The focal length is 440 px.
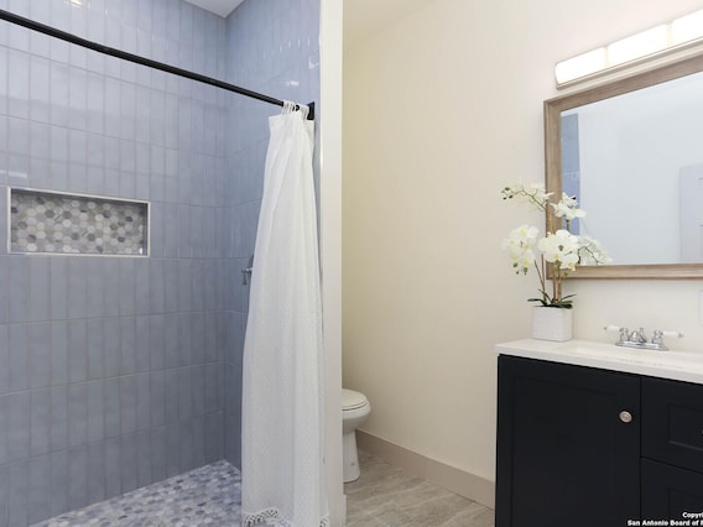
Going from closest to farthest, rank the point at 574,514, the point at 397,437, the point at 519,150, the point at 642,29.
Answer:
the point at 574,514, the point at 642,29, the point at 519,150, the point at 397,437

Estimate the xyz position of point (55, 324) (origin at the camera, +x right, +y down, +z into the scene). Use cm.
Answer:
(-143, 30, 207)

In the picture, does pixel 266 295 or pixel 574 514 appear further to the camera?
pixel 266 295

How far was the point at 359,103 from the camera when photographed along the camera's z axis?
300cm

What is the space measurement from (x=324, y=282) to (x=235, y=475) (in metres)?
1.35

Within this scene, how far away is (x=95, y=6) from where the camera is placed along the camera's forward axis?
2207 mm

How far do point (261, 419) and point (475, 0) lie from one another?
2339 mm

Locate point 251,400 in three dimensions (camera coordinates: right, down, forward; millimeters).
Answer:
(-429, 588, 1867)

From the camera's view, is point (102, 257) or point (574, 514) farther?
point (102, 257)

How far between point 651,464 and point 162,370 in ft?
7.37

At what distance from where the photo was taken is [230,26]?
268 cm

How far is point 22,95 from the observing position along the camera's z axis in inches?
78.5

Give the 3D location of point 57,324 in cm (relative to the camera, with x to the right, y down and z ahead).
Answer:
(-143, 30, 208)

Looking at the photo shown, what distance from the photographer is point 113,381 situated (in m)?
2.25

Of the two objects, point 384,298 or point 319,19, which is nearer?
point 319,19

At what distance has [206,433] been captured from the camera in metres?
2.61

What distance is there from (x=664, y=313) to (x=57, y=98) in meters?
2.83

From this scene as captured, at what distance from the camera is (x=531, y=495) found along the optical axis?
1.63 meters

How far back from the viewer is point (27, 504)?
1.98m

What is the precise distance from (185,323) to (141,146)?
1.02 m

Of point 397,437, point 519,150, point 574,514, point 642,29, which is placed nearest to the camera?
point 574,514

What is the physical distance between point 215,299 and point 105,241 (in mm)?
691

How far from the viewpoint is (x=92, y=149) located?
2193 mm
